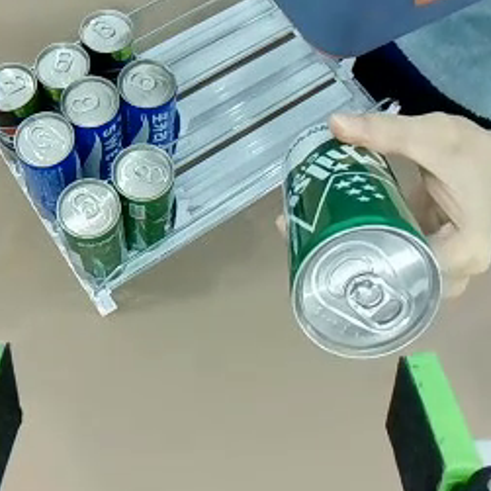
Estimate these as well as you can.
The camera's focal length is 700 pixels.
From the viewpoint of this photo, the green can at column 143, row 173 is 57.3 centimeters away.
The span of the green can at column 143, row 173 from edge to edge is 4.3 centimeters.
